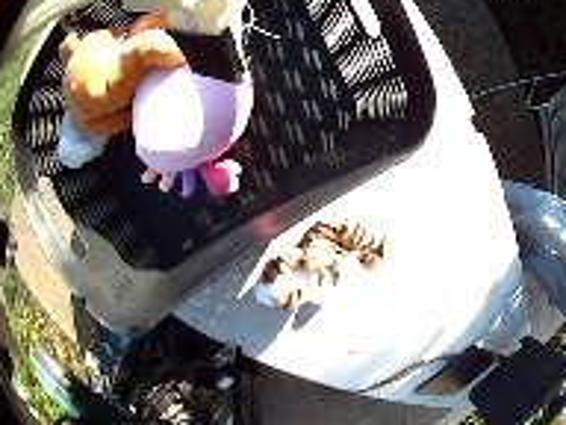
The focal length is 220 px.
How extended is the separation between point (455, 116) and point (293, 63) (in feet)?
0.83

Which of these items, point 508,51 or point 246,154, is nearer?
point 246,154

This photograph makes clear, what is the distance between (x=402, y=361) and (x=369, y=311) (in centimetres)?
23.4

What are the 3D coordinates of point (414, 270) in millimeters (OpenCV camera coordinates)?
(221, 104, 334)

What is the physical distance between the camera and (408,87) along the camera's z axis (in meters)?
0.14

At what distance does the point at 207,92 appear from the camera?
0.545 ft

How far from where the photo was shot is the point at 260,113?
0.25 metres

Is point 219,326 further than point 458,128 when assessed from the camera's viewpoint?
Yes

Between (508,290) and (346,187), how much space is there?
670mm

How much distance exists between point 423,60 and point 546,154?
2.139 feet

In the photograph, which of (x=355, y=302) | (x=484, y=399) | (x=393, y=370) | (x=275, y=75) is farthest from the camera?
(x=484, y=399)

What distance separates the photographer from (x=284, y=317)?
36.0 cm

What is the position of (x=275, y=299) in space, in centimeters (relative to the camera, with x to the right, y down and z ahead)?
(-1.1, 9.2, 23.8)

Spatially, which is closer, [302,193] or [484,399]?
[302,193]

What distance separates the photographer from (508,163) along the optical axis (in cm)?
72.9

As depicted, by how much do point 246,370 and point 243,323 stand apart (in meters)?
0.21

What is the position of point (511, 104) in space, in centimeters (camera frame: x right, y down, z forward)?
(106.2, -56.8, 62.6)

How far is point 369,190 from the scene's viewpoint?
0.952 ft

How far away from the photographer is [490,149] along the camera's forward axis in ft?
2.35

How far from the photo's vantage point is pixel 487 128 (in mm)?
685

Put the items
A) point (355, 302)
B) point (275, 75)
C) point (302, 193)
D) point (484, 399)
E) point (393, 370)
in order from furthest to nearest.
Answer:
1. point (484, 399)
2. point (393, 370)
3. point (355, 302)
4. point (275, 75)
5. point (302, 193)

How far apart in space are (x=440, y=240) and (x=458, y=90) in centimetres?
26.2

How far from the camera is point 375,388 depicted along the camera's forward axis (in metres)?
0.44
